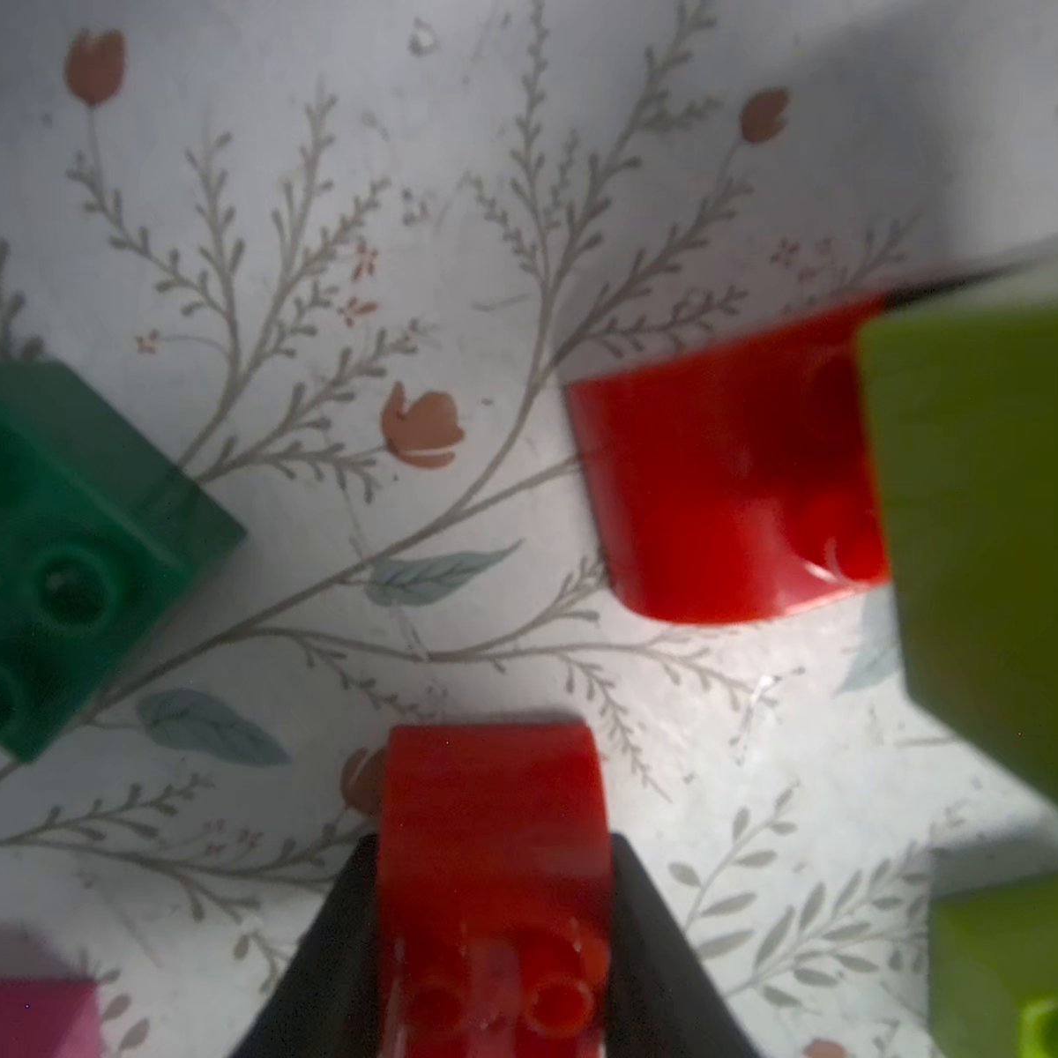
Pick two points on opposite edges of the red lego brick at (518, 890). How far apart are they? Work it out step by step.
Actual size ≈ 3.0 cm
Edge pixels: (378, 890), (611, 890)
Size in the image = 611 - 378 = 233 px
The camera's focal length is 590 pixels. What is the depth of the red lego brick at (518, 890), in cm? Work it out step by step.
Distance from the camera = focal length · actual size / size in the image = 590 · 3.0 / 233 = 7.6 cm
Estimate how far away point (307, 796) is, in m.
0.094
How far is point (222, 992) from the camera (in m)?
0.101
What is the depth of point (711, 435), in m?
0.068
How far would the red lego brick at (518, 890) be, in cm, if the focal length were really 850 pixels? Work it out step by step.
Distance from the camera = focal length · actual size / size in the image = 850 · 3.0 / 233 = 10.9 cm
